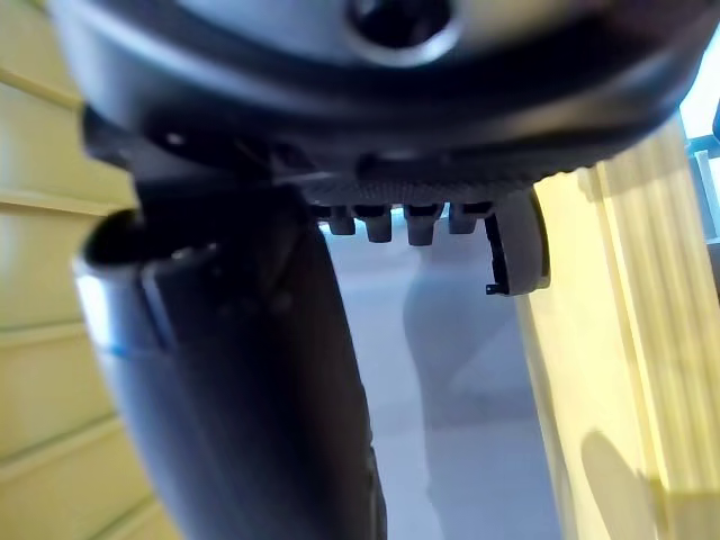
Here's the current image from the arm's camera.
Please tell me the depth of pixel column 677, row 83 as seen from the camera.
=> 5.9cm
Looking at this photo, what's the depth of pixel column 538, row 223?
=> 28.7cm
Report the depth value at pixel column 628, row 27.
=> 5.2cm
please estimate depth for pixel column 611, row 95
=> 5.6cm
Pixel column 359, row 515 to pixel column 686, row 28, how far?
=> 10.4cm
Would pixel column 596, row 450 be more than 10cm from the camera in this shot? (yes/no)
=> Yes
